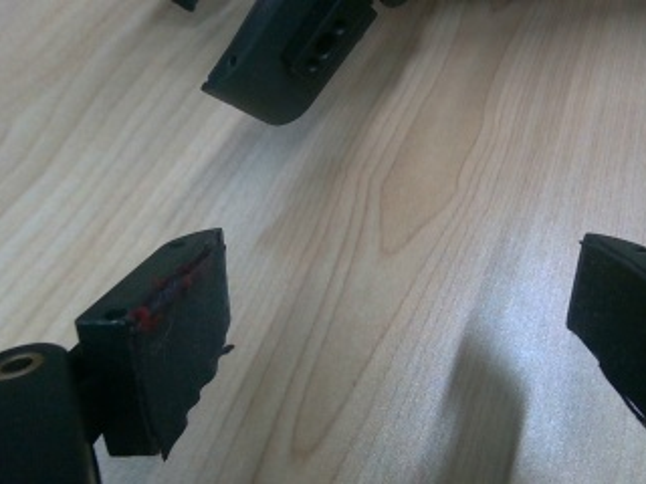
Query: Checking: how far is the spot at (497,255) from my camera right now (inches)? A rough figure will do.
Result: Roughly 5in.
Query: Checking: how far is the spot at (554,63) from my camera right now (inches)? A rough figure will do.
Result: Roughly 7in.
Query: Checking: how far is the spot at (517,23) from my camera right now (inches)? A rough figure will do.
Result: Roughly 7in.
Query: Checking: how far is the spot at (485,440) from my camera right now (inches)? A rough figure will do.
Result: Roughly 4in.
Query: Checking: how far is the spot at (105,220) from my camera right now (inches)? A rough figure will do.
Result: Roughly 5in.
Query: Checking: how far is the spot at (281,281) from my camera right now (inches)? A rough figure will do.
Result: Roughly 5in.
